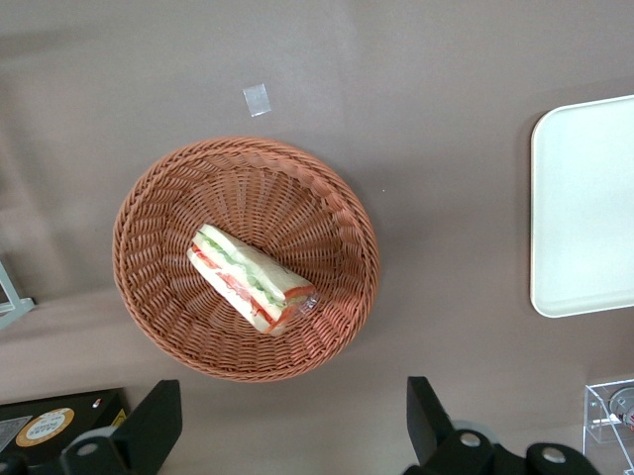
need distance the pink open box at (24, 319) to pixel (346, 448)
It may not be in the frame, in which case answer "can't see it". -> can't see it
At what distance from the camera does the basket at (158, 298) appear? It may not be in the frame, in which case answer "can't see it". -> 46.6 centimeters
